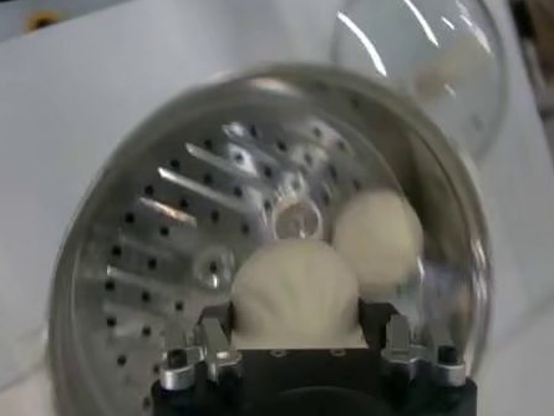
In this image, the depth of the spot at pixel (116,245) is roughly 0.27 metres.
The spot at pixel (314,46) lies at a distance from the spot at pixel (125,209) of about 0.33 metres.
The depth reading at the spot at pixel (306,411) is 0.13 metres.
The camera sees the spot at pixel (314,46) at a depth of 0.49 metres.
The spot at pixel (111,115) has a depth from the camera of 0.41 metres.
